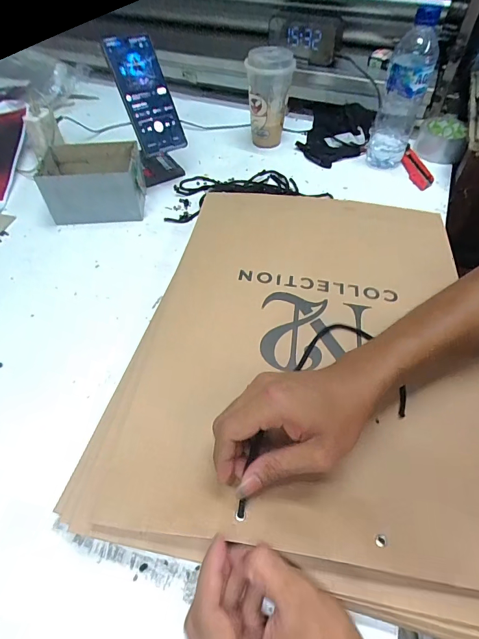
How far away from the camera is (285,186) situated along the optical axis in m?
0.632

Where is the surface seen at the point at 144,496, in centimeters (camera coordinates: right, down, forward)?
(-7.6, 14.1, 29.0)

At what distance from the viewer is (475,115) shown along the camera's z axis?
0.599 m

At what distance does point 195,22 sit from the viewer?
0.939 m

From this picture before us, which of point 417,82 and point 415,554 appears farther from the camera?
point 417,82

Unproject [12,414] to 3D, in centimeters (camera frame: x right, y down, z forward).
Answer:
(-23.9, 10.0, 38.3)

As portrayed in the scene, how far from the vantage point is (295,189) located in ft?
2.039

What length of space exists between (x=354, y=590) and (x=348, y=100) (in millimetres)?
778

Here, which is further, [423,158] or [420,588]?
[423,158]

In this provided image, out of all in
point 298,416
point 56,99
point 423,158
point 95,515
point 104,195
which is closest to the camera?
point 298,416

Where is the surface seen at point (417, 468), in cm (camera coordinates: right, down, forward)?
(15.1, 12.6, 30.8)

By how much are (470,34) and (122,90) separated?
0.608 m

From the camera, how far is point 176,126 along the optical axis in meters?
0.592

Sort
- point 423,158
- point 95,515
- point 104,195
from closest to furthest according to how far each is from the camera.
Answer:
point 95,515
point 104,195
point 423,158

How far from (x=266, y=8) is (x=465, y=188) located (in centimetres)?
60.1

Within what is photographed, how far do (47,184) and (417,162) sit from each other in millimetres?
635

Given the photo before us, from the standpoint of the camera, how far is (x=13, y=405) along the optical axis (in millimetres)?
389

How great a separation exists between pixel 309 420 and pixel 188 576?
168mm

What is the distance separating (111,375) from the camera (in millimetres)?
407

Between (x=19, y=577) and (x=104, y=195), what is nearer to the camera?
(x=19, y=577)

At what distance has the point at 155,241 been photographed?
54.6 cm

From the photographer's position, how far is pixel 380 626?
27.1cm

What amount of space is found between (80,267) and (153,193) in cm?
19.1
